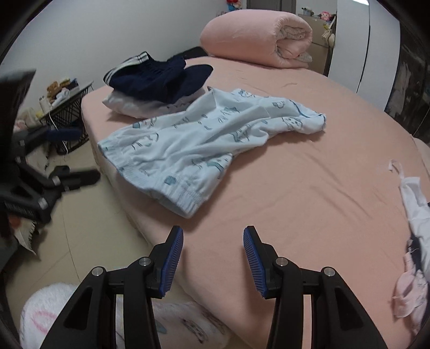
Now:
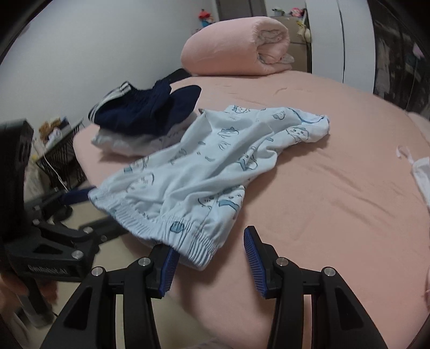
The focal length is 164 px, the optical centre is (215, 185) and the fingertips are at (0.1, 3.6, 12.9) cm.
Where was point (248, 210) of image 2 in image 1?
[232, 175]
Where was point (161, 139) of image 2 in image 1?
[169, 107]
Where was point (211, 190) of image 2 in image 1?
[204, 154]
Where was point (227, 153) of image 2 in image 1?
[224, 125]
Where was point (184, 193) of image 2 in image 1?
[181, 154]
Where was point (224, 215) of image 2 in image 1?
[210, 174]
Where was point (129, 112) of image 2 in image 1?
[143, 79]
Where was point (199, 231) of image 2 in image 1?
[187, 184]
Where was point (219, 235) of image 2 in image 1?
[204, 189]
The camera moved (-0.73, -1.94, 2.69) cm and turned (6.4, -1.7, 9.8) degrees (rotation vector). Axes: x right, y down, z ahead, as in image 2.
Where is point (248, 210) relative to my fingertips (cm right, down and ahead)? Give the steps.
Match in image 1: (232, 175)
Lens distortion: small
Corrected for the turn = (232, 175) rotated by (-6.4, 1.7, -9.8) degrees = (236, 190)
Parallax in y = 190 − 210 = -20 px
Pixels from centre = 190 − 185 = 5 px
Depth = (focal length × move down − pixels from centre × move ahead) ÷ parallax = (164 × (-1.94) − 5 × 2.69) ÷ (-20) = (-318.16 − 13.45) ÷ (-20) = -331.61 ÷ (-20) = 16.6 cm
Right of the camera = (x − centre x) × depth ÷ focal length = (248 − 215) × 16.6 ÷ 164 = 3.3 cm
Down from the camera = (y − centre y) × depth ÷ focal length = (210 − 185) × 16.6 ÷ 164 = 2.5 cm
Offset = (right, down, depth) − fingertips = (3.3, 2.5, 16.6) − (0.1, 3.6, 12.9) = (3.2, -1.1, 3.7) cm
Would closing now pinch that exact spot? no
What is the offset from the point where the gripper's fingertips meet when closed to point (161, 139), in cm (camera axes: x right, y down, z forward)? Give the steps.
Match in image 1: (169, 107)
Lens distortion: too large to triangulate
Depth ≈ 24.4 cm
Right of the camera ≈ -8.5 cm
Down from the camera ≈ -7.3 cm
Offset = (right, down, depth) − fingertips = (-8.5, -7.3, 24.4) − (0.1, 3.6, 12.9) = (-8.6, -10.9, 11.5) cm
Would closing now pinch that exact spot? no
